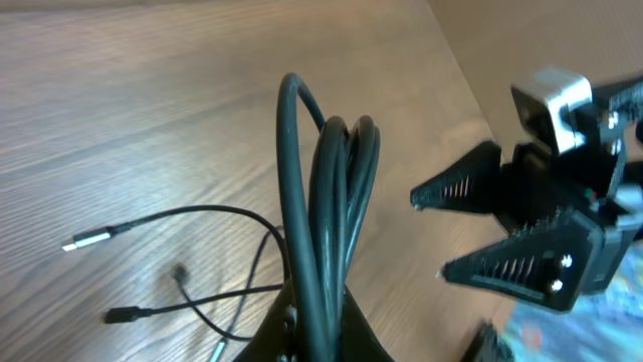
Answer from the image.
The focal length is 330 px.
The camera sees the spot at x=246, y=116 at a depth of 47.5 cm.
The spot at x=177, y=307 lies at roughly 36.5 cm from the camera.
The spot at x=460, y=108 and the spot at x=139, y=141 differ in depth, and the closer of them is the spot at x=139, y=141.
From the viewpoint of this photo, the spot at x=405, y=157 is 66.0 cm away.
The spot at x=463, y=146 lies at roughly 79.8 cm from the camera.
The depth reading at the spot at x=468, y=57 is 86.8 cm.
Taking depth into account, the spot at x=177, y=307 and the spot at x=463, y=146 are 70.7 cm apart.
